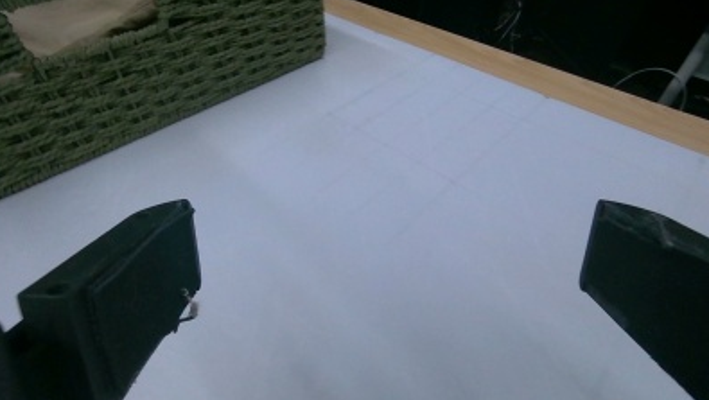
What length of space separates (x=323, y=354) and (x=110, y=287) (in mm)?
139

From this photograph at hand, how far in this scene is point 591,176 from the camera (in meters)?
0.27

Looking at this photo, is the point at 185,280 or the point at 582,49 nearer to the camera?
the point at 185,280

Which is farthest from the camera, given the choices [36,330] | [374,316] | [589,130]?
[589,130]

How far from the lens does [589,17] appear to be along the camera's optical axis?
1.41 meters

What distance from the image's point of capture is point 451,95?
1.122 ft

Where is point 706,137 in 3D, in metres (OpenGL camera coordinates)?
(0.303, 0.054, -0.332)

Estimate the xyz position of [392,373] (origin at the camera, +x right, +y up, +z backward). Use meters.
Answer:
(0.017, -0.079, -0.177)

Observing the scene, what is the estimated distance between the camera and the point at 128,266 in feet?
0.21

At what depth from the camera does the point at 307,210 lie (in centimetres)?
24.7

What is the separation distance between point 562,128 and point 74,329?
1.101 ft

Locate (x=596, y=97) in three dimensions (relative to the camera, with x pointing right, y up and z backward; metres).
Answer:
(0.236, 0.100, -0.377)

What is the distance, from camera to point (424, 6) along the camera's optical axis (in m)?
1.33

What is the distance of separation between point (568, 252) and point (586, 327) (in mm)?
47

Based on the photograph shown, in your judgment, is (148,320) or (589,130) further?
(589,130)

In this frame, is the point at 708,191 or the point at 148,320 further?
the point at 708,191

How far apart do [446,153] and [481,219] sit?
0.217 ft

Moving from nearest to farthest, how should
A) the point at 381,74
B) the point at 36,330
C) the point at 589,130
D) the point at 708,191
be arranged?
the point at 36,330 < the point at 708,191 < the point at 589,130 < the point at 381,74

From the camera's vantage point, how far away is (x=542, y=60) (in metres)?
1.70

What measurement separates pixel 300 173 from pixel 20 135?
175 mm

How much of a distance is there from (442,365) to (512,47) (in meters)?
1.83

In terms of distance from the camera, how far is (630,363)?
180mm

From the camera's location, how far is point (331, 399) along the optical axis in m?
0.17
